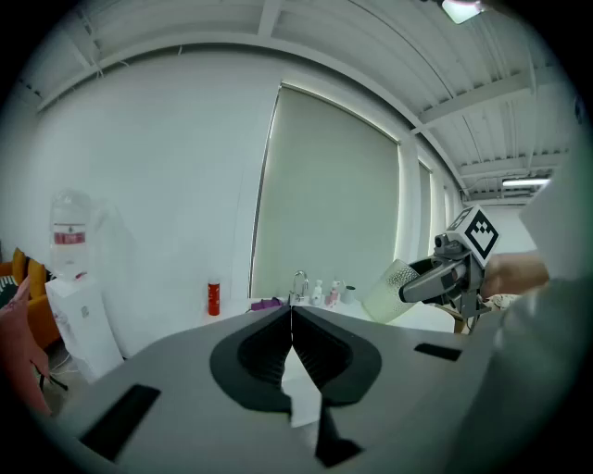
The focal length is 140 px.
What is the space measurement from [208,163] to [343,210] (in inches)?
39.03

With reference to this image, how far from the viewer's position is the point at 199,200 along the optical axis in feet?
2.12

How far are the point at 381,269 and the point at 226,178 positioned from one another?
1.56 m

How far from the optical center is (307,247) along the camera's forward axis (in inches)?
39.52

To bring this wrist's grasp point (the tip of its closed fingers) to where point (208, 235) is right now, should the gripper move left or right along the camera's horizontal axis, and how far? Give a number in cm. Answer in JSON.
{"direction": "left", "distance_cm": 47.3}

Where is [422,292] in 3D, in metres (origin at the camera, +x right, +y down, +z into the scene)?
(0.161, 0.070, 0.135)

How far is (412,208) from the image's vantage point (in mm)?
1283

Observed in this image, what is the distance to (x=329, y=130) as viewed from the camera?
1.02 metres

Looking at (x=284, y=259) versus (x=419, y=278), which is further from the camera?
(x=284, y=259)

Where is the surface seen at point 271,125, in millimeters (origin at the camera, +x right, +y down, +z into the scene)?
(-175, -824, 863)

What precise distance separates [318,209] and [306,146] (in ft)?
1.64

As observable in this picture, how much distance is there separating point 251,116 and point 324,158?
0.62 meters

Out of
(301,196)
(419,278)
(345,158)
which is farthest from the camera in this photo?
(345,158)

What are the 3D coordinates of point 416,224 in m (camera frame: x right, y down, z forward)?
(1.344, -0.139, 1.271)

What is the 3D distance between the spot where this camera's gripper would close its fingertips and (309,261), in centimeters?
91.8

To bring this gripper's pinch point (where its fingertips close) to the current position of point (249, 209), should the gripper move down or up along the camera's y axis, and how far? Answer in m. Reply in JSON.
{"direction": "up", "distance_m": 0.202}

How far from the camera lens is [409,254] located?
1.28 metres

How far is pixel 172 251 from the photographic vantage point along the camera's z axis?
61.1cm

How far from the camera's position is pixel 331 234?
106.5 cm

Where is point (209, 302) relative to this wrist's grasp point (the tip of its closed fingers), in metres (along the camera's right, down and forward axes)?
(-0.437, 0.274, 0.488)

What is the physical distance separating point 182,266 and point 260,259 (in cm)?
47.4

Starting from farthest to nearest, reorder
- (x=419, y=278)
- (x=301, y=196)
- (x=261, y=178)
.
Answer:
(x=301, y=196), (x=261, y=178), (x=419, y=278)

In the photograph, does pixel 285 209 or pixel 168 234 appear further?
pixel 285 209

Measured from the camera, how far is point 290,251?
964 mm

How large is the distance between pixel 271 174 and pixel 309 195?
31.3cm

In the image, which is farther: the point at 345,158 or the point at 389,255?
the point at 389,255

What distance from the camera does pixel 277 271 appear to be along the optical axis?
94.2 centimetres
